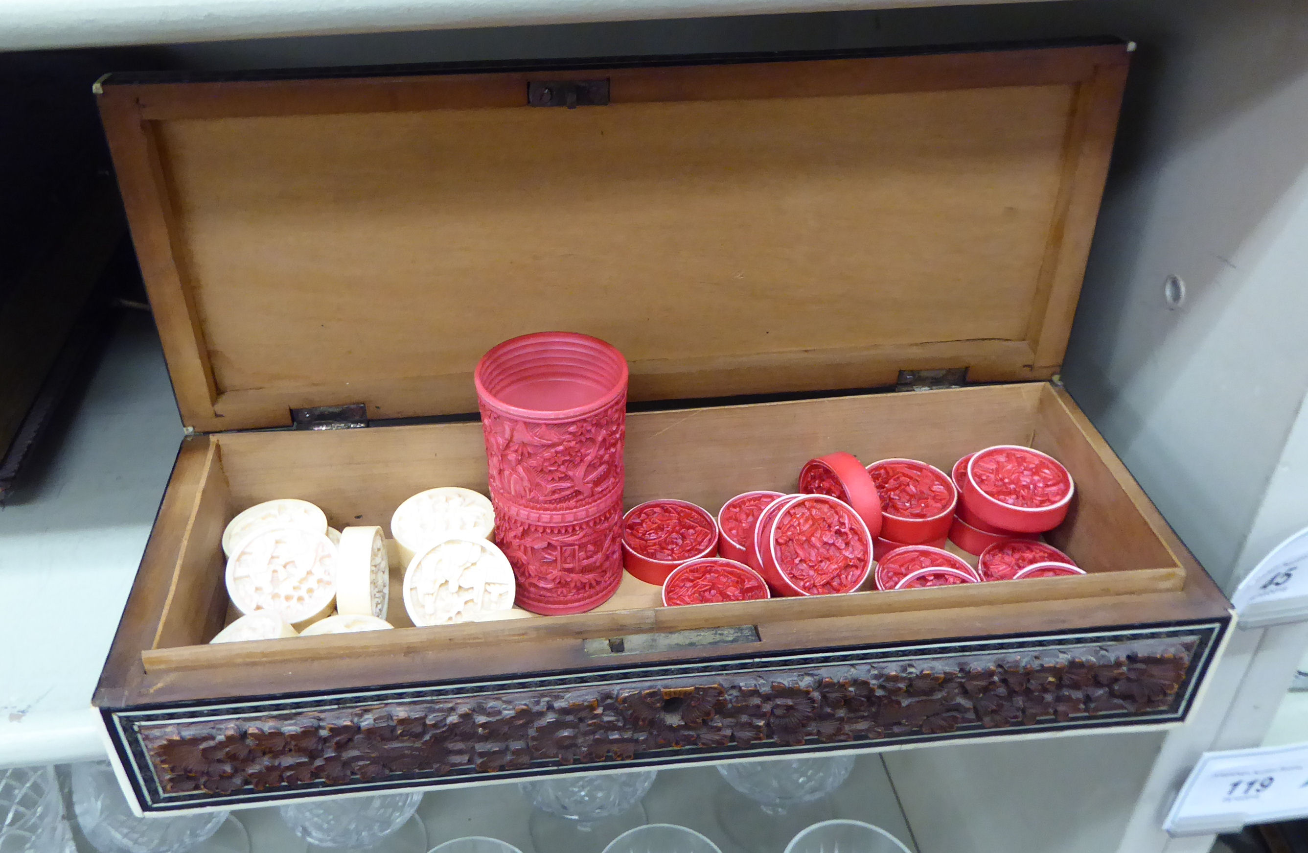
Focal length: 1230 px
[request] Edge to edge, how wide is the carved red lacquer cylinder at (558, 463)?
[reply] roughly 3.8 cm
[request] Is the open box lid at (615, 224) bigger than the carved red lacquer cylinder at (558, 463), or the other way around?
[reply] The open box lid is physically larger.
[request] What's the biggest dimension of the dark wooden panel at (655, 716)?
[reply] Roughly 28.0 cm at its longest.
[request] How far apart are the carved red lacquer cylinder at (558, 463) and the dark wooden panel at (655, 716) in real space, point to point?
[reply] They're about 7.5 cm apart.
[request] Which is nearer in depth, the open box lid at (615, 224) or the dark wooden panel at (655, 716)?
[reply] Looks like the dark wooden panel.
